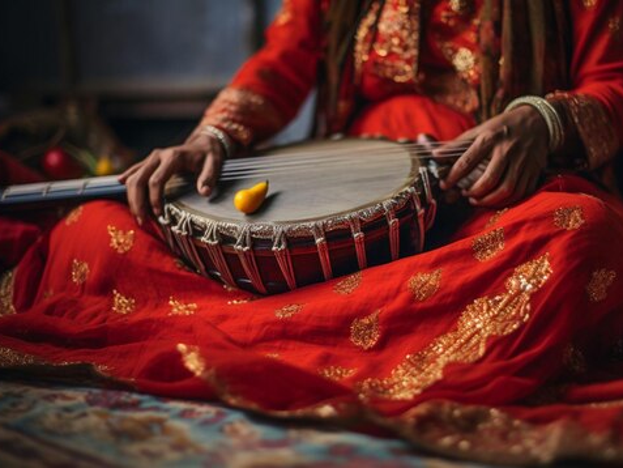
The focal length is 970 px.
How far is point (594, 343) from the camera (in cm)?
97.9
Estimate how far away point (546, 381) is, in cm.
93.1
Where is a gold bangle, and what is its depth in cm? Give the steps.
Pixel: (546, 117)
Edges: (523, 96), (563, 141)
Size in pixels = sqrt((563 - 523)**2 + (141 - 96)**2) = 60 px
Real size ~ 6.7 cm
Depth = focal length * real size / size in pixels = 970 * 6.7 / 60 = 108.3 cm
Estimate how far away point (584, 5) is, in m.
1.12
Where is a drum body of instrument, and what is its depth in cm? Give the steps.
Pixel: (306, 215)
Edges: (170, 243), (434, 188)
Size in pixels = sqrt((434 - 170)**2 + (243 - 188)**2) = 270 px
Real size ~ 28.3 cm
Depth = focal length * real size / size in pixels = 970 * 28.3 / 270 = 101.7 cm
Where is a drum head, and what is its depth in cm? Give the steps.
Pixel: (311, 181)
Edges: (173, 201), (415, 162)
Size in pixels = sqrt((415 - 173)**2 + (201 - 162)**2) = 245 px
Real size ~ 26.8 cm
Depth = focal length * real size / size in pixels = 970 * 26.8 / 245 = 106.1 cm
